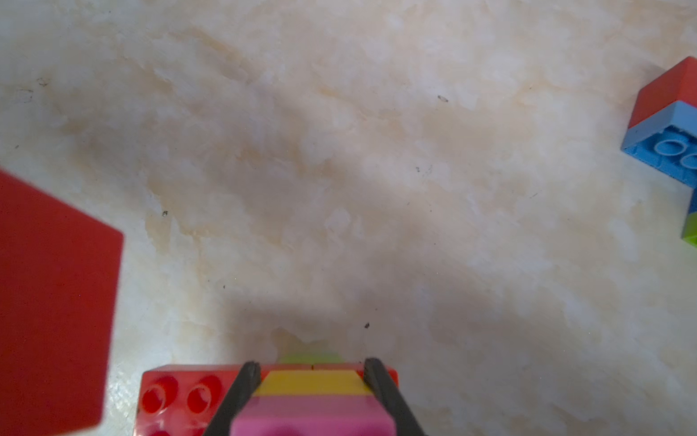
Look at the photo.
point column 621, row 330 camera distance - 19.5 centimeters
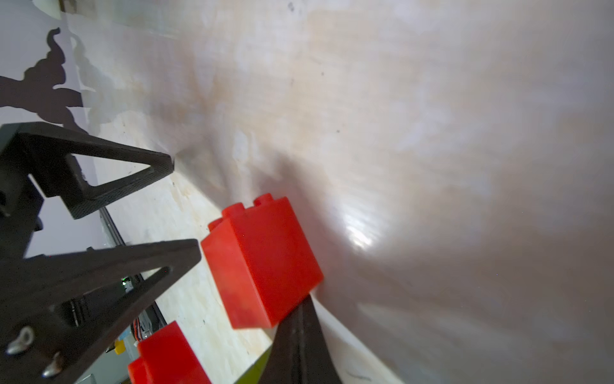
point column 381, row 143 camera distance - 6.9 centimeters
